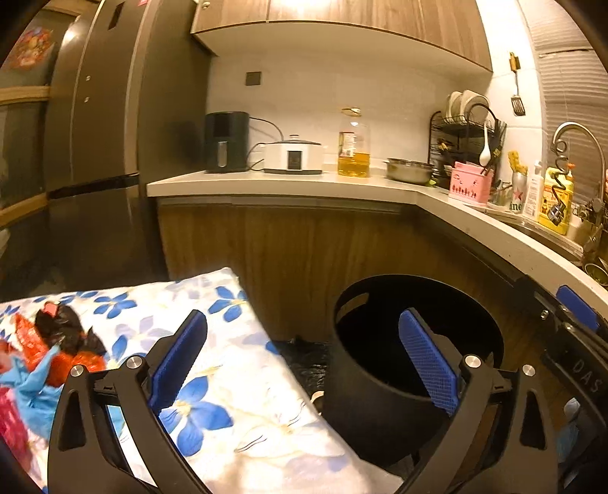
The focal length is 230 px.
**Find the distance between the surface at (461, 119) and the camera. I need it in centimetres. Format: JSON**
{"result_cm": 79.3}

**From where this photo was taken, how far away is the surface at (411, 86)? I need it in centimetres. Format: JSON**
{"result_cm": 102.0}

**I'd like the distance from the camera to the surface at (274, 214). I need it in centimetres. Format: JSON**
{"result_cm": 77.9}

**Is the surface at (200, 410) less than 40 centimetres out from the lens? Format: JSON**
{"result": true}

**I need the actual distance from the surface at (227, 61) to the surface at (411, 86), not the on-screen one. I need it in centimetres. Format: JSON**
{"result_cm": 108.0}

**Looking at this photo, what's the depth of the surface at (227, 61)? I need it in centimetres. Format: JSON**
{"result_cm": 98.9}

